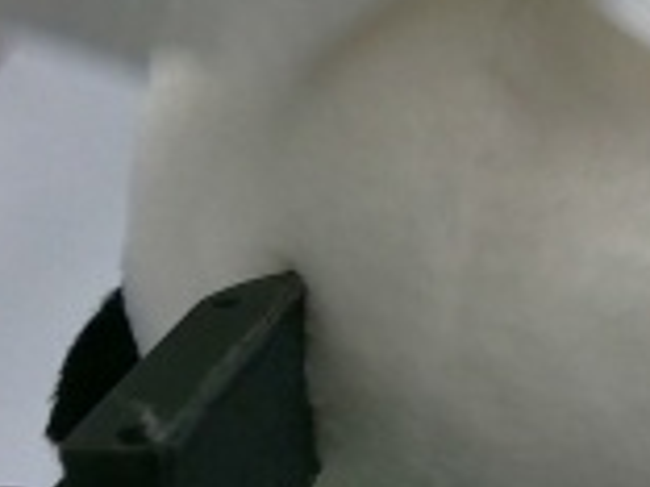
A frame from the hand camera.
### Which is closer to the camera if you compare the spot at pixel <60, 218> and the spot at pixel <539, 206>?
the spot at pixel <539, 206>

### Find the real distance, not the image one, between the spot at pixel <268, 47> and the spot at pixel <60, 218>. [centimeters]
roughly 16.2 cm

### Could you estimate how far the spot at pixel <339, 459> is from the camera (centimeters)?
roughly 9.5 cm

